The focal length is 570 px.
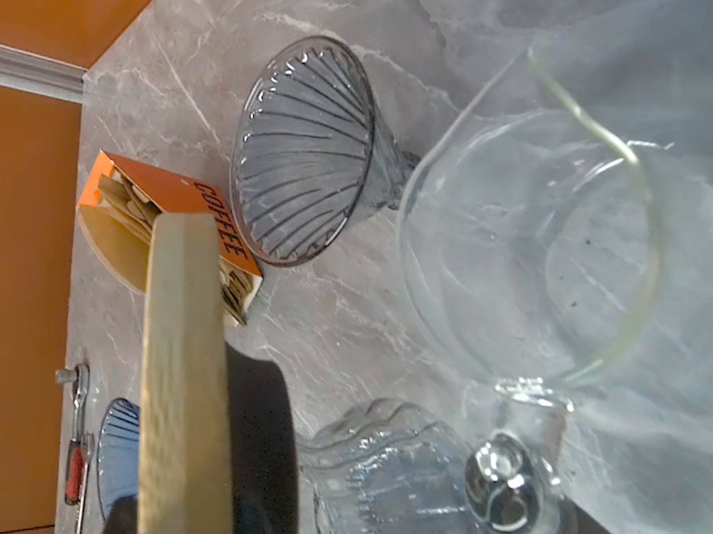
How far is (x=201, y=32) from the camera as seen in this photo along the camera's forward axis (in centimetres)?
53.0

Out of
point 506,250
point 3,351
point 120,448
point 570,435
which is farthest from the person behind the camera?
point 3,351

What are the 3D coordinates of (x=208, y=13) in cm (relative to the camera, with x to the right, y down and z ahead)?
(-14.3, -23.3, 52.3)

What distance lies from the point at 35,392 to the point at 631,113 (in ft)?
2.571

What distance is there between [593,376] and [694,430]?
0.034m

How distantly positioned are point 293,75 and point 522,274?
145mm

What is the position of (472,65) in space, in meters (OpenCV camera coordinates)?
(0.057, -0.101, 0.321)

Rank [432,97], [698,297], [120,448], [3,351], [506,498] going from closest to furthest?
[506,498] → [698,297] → [432,97] → [120,448] → [3,351]

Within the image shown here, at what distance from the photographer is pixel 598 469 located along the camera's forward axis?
0.898ft

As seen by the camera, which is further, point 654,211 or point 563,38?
point 563,38

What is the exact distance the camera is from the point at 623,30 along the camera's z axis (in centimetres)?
27.3

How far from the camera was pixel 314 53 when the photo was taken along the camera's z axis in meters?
0.286

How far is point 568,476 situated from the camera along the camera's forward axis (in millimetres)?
281

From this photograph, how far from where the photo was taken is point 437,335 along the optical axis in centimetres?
32.7

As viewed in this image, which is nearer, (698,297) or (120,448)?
(698,297)

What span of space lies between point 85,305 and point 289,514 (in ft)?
2.224

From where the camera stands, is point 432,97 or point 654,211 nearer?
point 654,211

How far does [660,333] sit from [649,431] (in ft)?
0.115

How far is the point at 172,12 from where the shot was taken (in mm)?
580

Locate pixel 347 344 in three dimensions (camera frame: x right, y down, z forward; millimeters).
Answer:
(-10, 43, 373)

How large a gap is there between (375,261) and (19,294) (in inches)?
24.62

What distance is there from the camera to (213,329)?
89 mm

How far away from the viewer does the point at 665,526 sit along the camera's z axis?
0.846ft
